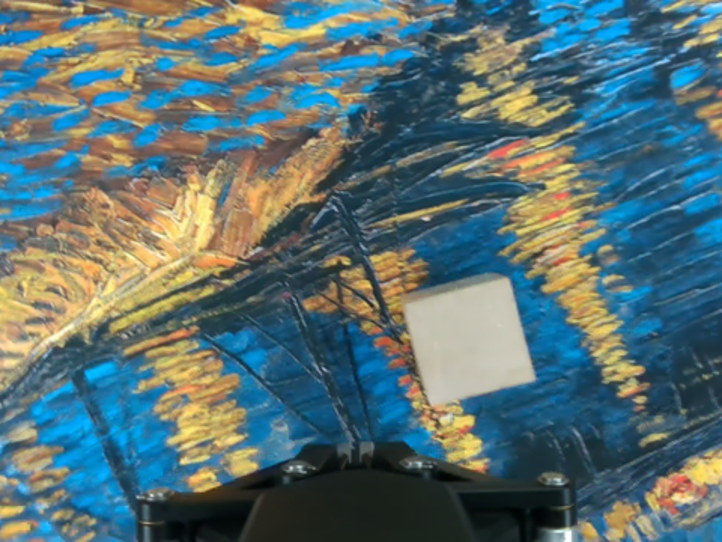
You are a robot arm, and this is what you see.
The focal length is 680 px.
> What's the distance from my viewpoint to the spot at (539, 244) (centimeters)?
42.4 centimeters
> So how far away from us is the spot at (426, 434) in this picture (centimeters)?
43.0 centimeters
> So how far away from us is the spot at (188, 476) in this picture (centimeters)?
43.2 centimeters
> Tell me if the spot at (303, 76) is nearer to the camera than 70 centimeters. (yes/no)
yes
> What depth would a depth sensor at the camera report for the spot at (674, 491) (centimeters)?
42.9 centimeters
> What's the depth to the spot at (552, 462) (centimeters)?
43.0 centimeters
